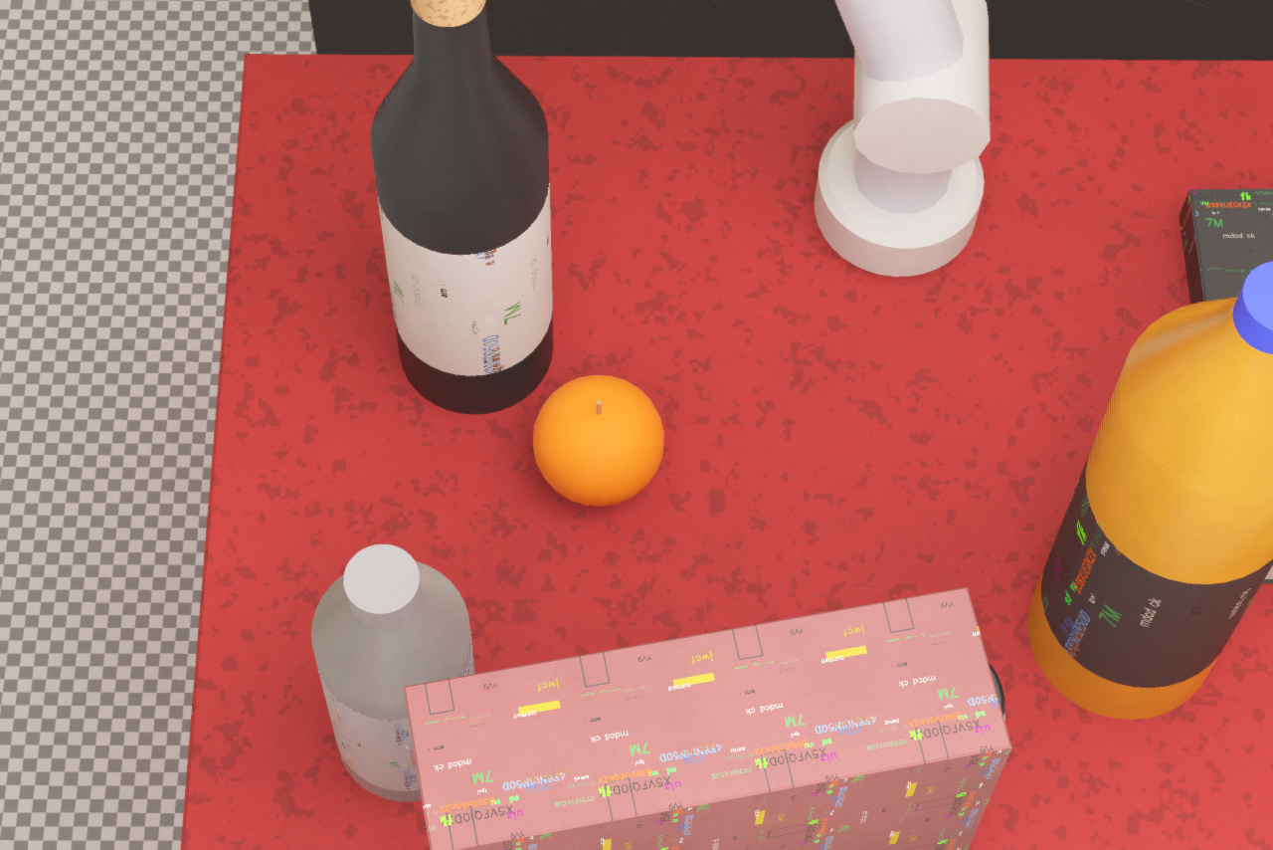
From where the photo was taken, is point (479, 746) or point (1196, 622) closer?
point (479, 746)

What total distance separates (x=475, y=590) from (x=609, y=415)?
4.15 inches

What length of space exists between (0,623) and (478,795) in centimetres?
119.5

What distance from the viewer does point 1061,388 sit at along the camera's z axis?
124.1cm

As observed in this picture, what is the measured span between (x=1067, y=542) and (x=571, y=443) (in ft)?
0.764

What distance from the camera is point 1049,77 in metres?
1.326

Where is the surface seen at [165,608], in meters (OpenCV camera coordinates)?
(-0.364, 0.142, 1.954)

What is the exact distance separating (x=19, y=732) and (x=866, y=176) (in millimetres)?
954

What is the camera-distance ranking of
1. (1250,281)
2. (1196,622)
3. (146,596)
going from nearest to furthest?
(1250,281), (1196,622), (146,596)

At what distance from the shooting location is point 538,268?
1.142m

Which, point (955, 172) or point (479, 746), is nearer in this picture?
point (479, 746)

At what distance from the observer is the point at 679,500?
3.971ft

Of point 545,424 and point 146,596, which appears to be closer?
point 545,424

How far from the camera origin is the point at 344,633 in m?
1.020

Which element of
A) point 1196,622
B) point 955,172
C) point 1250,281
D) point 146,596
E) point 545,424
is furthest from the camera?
point 146,596

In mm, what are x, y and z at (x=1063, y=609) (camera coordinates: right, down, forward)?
(188, 81, 1114)

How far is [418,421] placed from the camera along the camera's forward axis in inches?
48.31

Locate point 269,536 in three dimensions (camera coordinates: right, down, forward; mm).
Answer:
(-174, 53, 1198)

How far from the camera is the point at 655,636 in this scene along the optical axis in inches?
46.37

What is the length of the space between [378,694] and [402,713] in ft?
0.058

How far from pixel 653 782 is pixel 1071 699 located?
38.1 cm

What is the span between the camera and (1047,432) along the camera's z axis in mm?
1230

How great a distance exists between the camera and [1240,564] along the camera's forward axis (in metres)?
1.012
